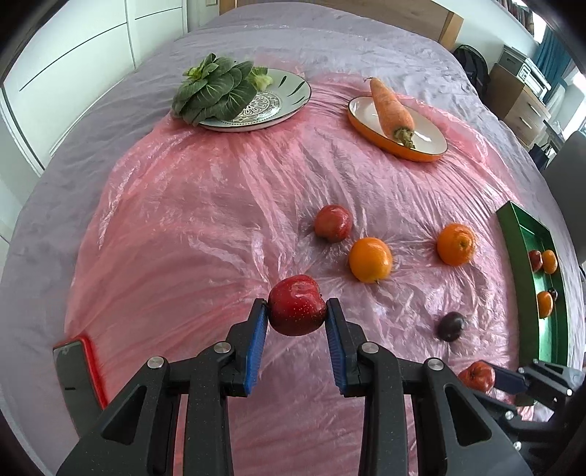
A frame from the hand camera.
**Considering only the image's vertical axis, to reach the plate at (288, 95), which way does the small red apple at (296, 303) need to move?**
Up

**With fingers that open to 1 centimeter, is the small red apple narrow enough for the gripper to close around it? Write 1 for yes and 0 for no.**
0

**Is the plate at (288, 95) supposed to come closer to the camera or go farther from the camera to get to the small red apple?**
Closer

